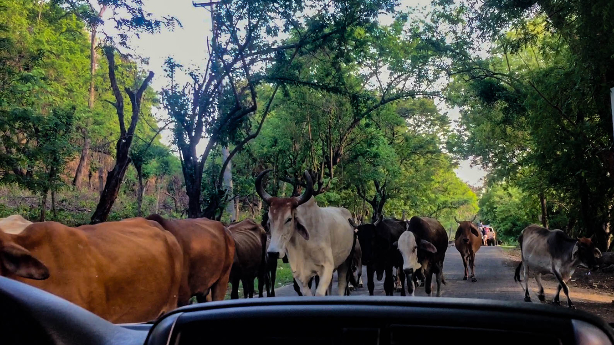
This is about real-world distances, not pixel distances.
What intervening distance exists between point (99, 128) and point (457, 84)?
47.6ft

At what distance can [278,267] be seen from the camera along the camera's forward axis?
19844mm

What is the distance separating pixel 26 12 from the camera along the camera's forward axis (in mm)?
19688

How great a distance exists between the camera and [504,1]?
12625mm

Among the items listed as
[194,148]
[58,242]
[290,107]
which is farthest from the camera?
[290,107]

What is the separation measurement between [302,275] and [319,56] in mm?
11677

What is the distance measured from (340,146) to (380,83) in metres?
3.01

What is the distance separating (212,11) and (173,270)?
952 cm

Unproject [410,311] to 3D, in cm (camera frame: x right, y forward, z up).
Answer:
(25, 141, -34)

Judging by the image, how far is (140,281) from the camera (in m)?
5.16

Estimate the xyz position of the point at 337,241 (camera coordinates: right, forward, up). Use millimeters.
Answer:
(487, 9258, -1117)

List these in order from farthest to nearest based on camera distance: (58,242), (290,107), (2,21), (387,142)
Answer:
1. (387,142)
2. (290,107)
3. (2,21)
4. (58,242)

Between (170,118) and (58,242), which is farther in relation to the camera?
(170,118)

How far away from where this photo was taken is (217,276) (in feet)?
23.8

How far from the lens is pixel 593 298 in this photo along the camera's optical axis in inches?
458

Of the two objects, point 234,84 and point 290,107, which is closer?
point 234,84

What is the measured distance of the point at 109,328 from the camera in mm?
1586

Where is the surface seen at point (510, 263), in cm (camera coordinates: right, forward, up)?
(738, 2084, -331)

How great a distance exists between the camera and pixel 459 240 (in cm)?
1664

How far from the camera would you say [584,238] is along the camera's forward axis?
1097cm

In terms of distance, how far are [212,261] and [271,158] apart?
13.6m

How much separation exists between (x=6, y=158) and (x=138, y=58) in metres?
3.80

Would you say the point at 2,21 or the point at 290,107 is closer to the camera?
the point at 2,21
